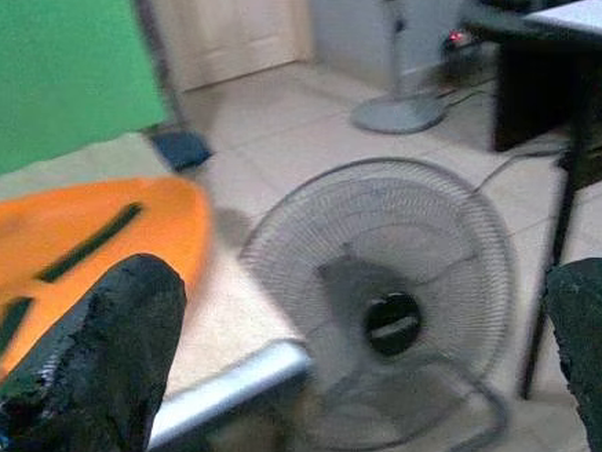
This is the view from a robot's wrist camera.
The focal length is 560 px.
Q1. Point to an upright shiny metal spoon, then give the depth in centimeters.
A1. Upright shiny metal spoon not visible.

